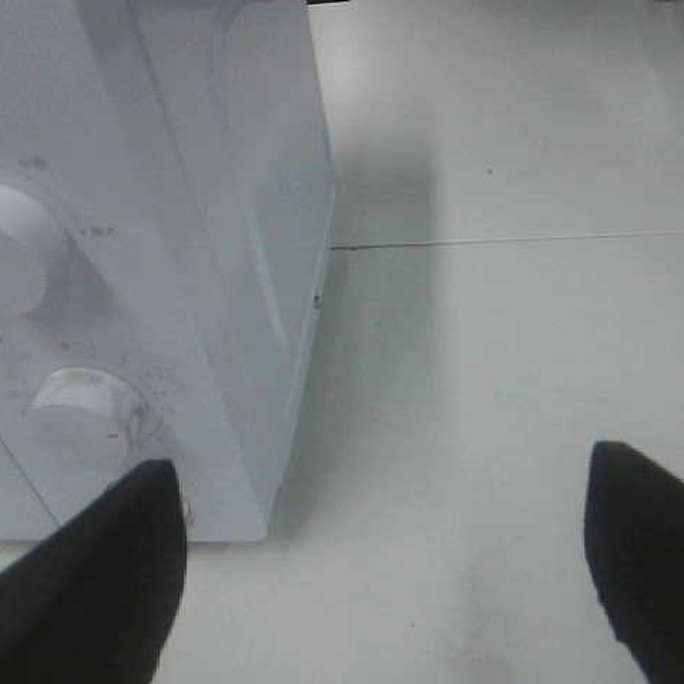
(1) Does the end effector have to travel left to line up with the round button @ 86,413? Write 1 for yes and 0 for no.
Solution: 1
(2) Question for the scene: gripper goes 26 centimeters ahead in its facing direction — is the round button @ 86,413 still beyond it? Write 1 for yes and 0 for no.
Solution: 0
